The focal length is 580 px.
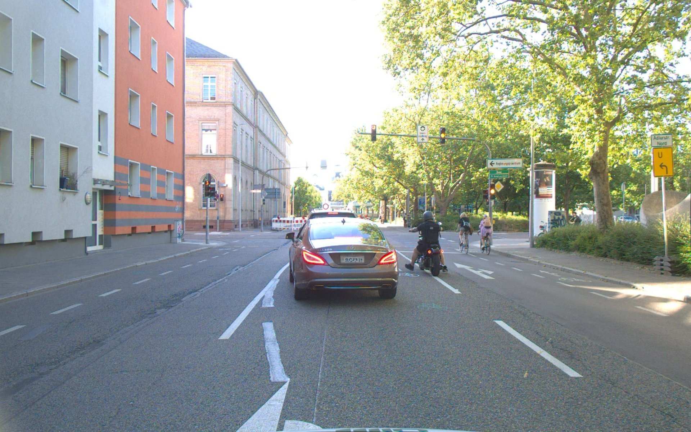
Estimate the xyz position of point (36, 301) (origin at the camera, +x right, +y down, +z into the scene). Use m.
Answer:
(-5.82, 1.56, 10.74)

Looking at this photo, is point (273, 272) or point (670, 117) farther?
point (670, 117)

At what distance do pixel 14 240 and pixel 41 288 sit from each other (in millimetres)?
3650

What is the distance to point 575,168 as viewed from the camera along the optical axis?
21.8 m

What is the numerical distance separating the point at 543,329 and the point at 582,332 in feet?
1.73

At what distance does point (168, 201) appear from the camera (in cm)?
2835

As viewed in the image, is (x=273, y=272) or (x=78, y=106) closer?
(x=273, y=272)

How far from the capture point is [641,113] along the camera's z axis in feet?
83.8

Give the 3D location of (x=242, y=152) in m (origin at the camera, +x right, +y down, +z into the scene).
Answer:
(-10.05, -5.26, 53.68)

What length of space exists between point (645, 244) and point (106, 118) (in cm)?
1846

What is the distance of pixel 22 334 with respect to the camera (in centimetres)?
769

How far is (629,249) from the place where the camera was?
58.6 ft

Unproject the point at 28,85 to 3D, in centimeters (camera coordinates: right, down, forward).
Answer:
(-867, -326, 1562)

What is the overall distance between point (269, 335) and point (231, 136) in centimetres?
4240

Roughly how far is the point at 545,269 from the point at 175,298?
11.2 m

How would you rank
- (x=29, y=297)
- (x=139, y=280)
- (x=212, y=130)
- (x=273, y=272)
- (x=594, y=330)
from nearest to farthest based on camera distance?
(x=594, y=330)
(x=29, y=297)
(x=139, y=280)
(x=273, y=272)
(x=212, y=130)

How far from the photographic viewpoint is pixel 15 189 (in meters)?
15.0

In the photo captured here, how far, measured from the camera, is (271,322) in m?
8.21

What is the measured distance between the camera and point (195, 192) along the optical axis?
4810 centimetres

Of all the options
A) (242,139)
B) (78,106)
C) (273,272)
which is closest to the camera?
(273,272)

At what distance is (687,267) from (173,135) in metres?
23.5

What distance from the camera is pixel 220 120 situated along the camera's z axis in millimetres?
48148

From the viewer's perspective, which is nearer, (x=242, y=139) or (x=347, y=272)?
(x=347, y=272)
